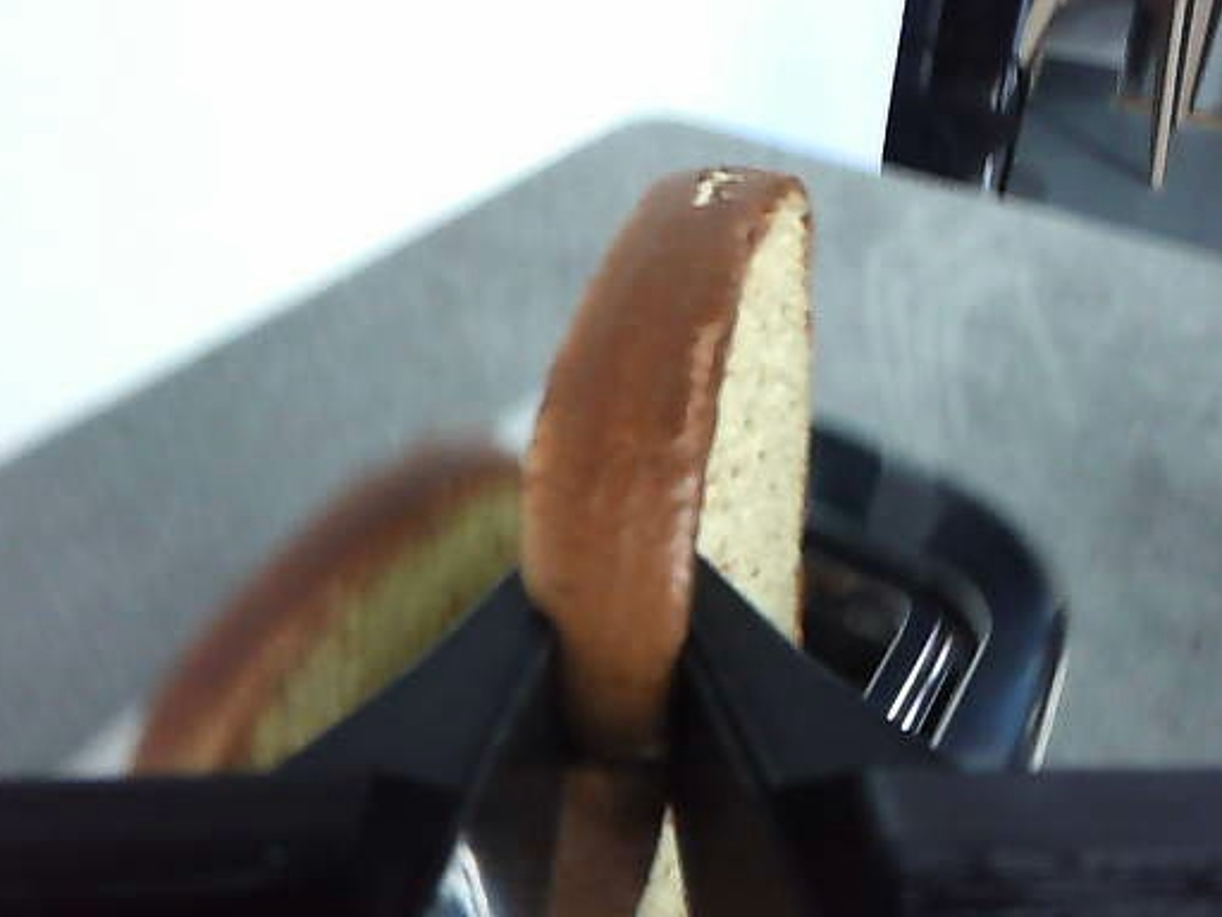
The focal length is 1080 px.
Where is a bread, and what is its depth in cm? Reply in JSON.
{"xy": [676, 409], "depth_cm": 9.8}
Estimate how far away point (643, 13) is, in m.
0.986
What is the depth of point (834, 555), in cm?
26.6
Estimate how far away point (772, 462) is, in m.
0.178
